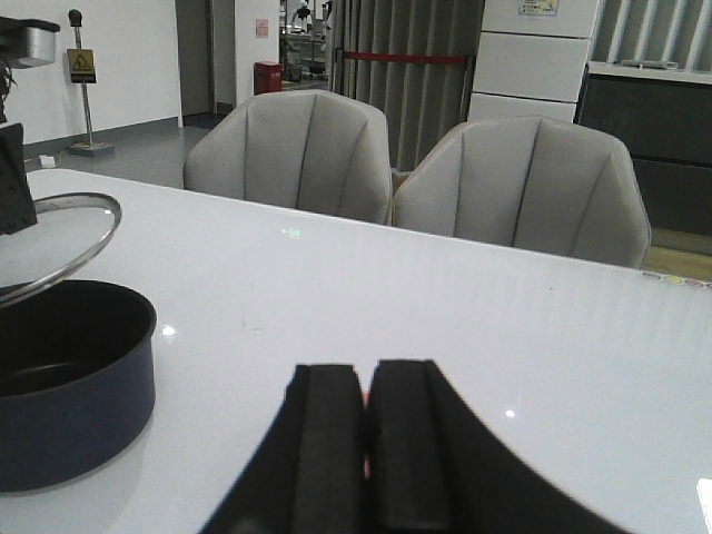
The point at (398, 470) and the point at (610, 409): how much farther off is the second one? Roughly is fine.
How much farther the point at (610, 409) is than the point at (398, 470) from the camera: 426 millimetres.

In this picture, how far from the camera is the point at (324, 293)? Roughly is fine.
The point at (324, 293) is at a depth of 698 millimetres.

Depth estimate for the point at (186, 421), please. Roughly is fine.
The depth of the point at (186, 421) is 461 millimetres.

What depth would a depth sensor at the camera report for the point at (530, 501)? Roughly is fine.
The point at (530, 501) appears at a camera distance of 74 millimetres.

